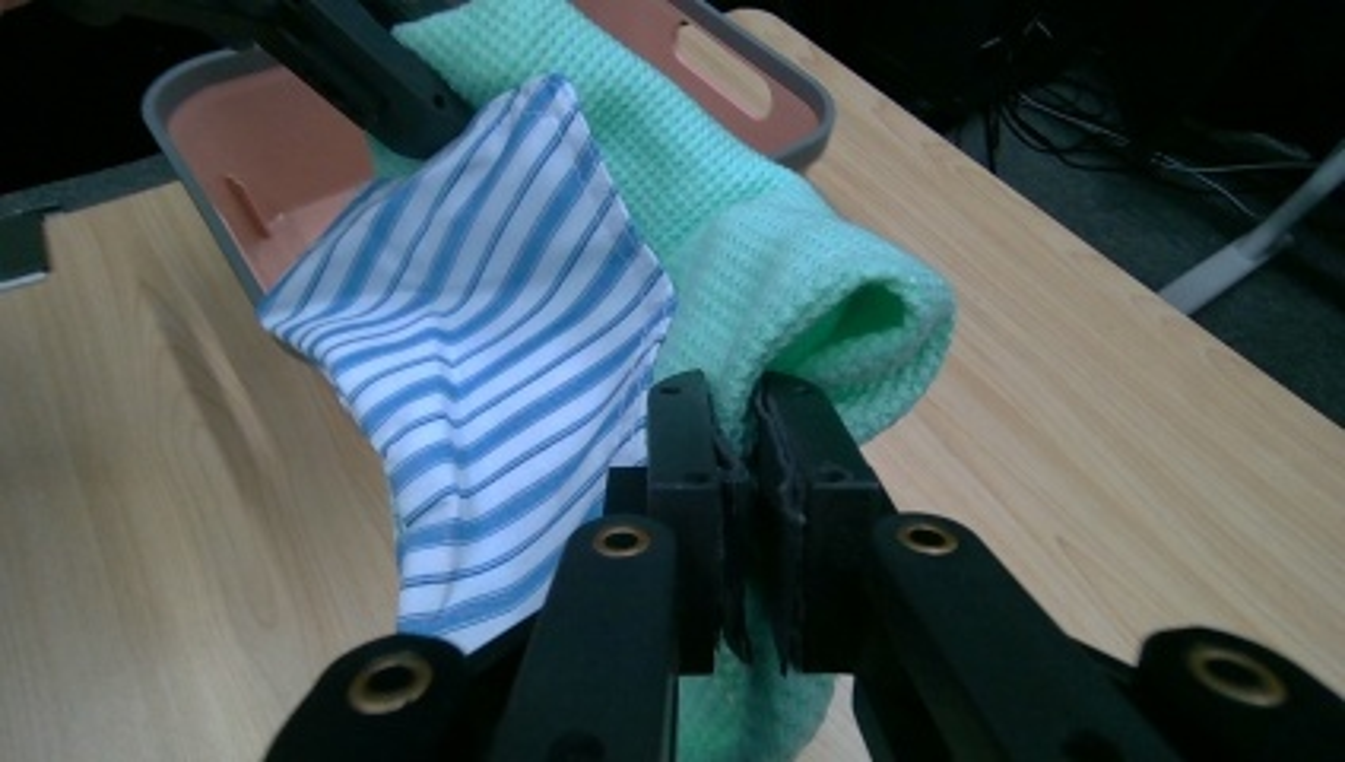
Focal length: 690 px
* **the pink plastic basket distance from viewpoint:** 34.9 centimeters
